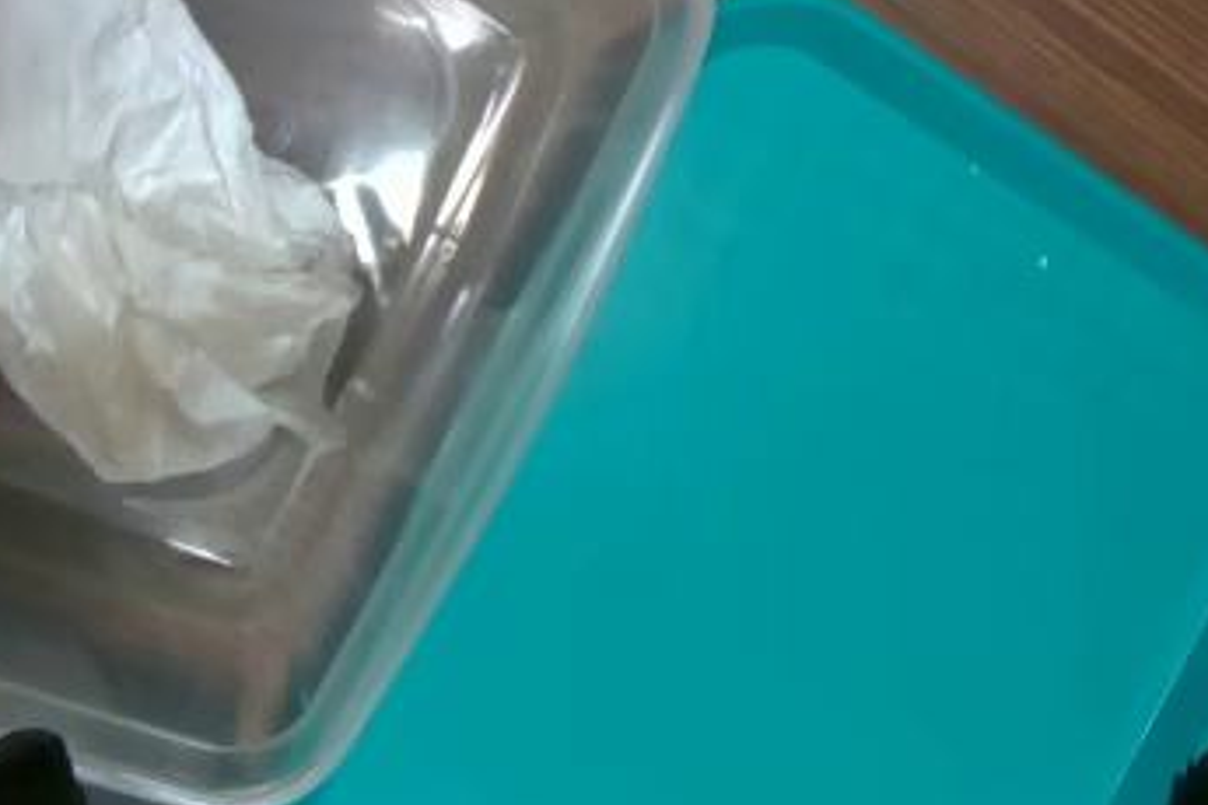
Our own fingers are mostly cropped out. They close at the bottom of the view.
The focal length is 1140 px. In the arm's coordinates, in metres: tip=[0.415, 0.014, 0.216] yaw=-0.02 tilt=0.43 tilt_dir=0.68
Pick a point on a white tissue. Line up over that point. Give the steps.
White tissue: at (47, 180)
Where the gripper would land: (349, 374)
Offset right in the image ≈ -0.064 m
Offset up in the image ≈ 0.050 m
Image right, in the arm's axes = (cos(yaw), sin(yaw)) = (cos(-0.02), sin(-0.02)) = (1.000, -0.020)
Image up, in the arm's axes = (-sin(yaw), cos(yaw)) = (0.020, 1.000)
Move = offset right · image right + offset up · image up = -0.064 · (1.000, -0.020) + 0.050 · (0.020, 1.000) = (-0.063, 0.051) m
New position = tip + move = (0.415, 0.014) + (-0.063, 0.051) = (0.352, 0.065) m
Distance to move = √((-0.063)² + 0.051²) = 0.081 m
Already lined up (within 0.02 m)? 0.081 ≥ 0.02, so no
